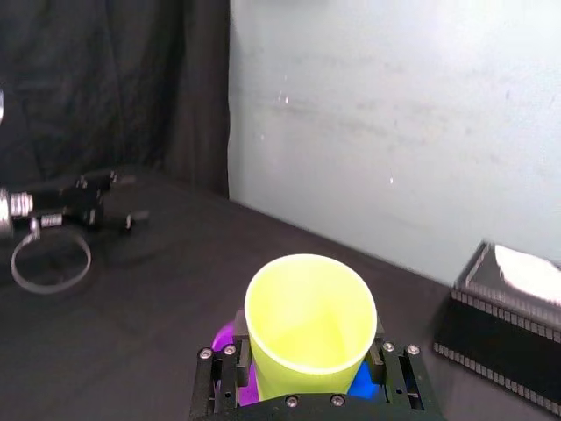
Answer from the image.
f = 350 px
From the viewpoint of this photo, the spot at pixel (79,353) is 14.2 inches away.
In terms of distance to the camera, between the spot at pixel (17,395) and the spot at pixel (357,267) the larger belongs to the spot at pixel (357,267).
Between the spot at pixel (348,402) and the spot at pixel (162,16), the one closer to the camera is the spot at pixel (348,402).
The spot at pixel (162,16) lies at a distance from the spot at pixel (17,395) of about 31.8 inches.
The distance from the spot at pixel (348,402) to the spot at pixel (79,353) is 13.8 inches.
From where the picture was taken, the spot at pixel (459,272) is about 29.2 inches away.
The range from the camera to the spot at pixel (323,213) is 36.7 inches.
